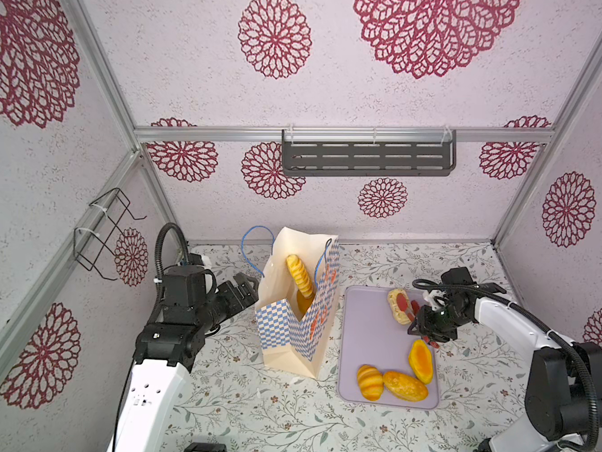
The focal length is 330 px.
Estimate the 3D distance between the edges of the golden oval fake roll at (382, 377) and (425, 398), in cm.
11.6
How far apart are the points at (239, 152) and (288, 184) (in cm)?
18.3
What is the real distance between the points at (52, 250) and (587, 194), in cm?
126.8
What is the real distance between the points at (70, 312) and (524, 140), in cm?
127.6
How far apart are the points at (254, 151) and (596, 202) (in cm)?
93.4
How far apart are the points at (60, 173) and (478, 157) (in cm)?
109.5
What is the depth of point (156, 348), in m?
0.483
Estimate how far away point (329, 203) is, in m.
1.163
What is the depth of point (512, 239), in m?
1.227
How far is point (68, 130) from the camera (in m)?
0.725
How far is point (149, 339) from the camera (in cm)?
49.0
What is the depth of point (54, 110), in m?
0.689
